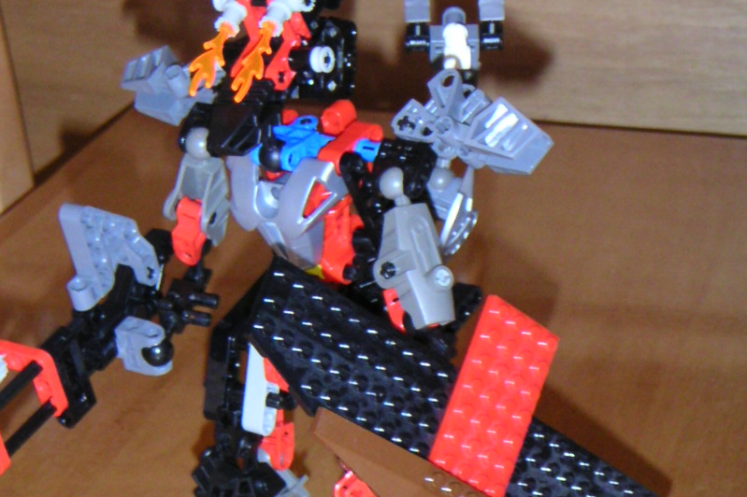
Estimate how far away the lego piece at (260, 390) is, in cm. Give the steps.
Endpoints: (255, 347), (246, 431)
Actual size ≈ 2.7 cm
Size in the image = sqrt((255 - 246)^2 + (431 - 347)^2) = 84 px
Focal length ≈ 2730 px
Depth = focal length * actual size / size in the image = 2730 * 2.7 / 84 = 87.8 cm
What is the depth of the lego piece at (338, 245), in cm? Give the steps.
Endpoints: (348, 194), (340, 284)
Actual size ≈ 2.8 cm
Size in the image = sqrt((348 - 340)^2 + (284 - 194)^2) = 90 px
Depth = focal length * actual size / size in the image = 2730 * 2.8 / 90 = 84.9 cm
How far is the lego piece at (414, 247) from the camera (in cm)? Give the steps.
Endpoints: (384, 172), (438, 326)
Actual size ≈ 5.0 cm
Size in the image = sqrt((438 - 384)^2 + (326 - 172)^2) = 163 px
Depth = focal length * actual size / size in the image = 2730 * 5.0 / 163 = 83.7 cm
